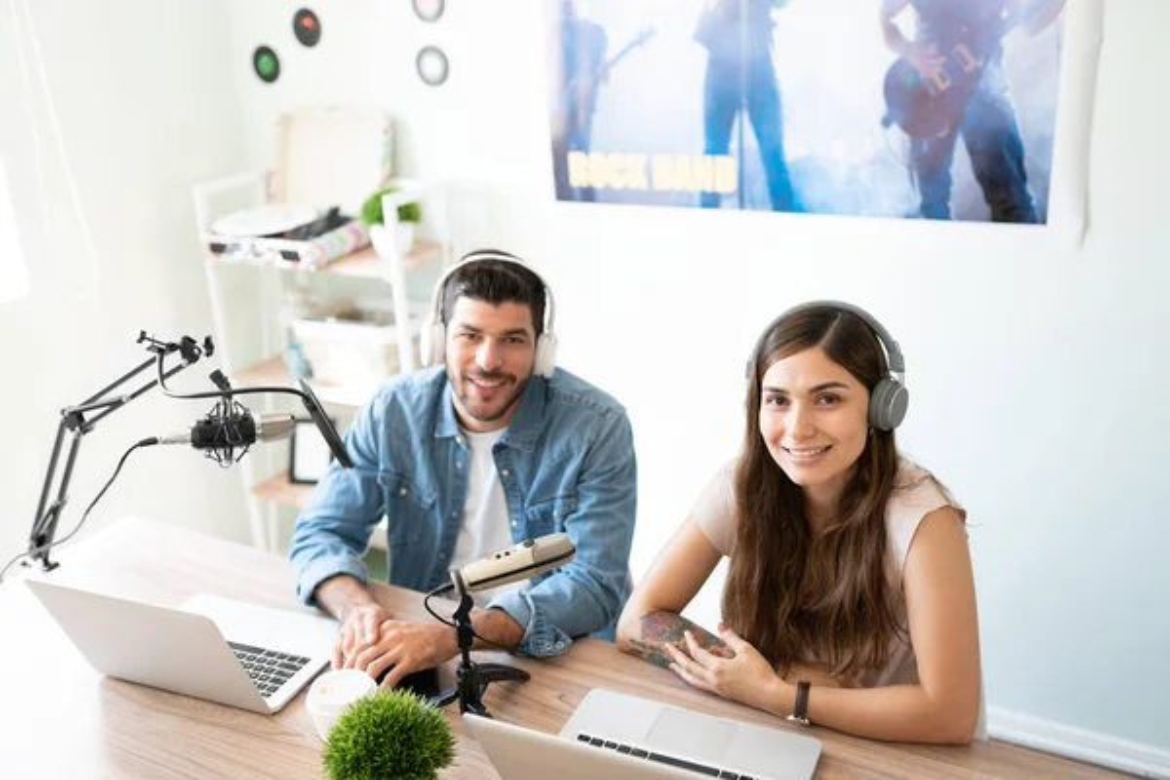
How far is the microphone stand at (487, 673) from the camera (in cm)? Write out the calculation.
Endpoints: (459, 575), (433, 705)
Real size ≈ 17.9 cm
Size in pixels = √((459 - 433)² + (705 - 575)²) = 133 px
Focal length ≈ 1140 px
Distance from the camera = focal length × real size / size in pixels = 1140 × 17.9 / 133 = 153.4 cm
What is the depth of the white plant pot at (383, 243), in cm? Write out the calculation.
Endpoints: (381, 224), (381, 258)
Real size ≈ 8.7 cm
Size in pixels = 258 - 224 = 34 px
Distance from the camera = focal length × real size / size in pixels = 1140 × 8.7 / 34 = 291.7 cm
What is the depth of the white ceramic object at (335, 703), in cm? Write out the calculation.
Endpoints: (315, 731), (370, 676)
Real size ≈ 10.0 cm
Size in pixels = √((370 - 315)² + (731 - 676)²) = 78 px
Distance from the camera = focal length × real size / size in pixels = 1140 × 10.0 / 78 = 146.2 cm
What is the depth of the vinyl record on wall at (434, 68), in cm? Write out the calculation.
Endpoints: (432, 45), (432, 86)
Real size ≈ 10.6 cm
Size in pixels = 86 - 45 = 41 px
Distance from the camera = focal length × real size / size in pixels = 1140 × 10.6 / 41 = 294.7 cm
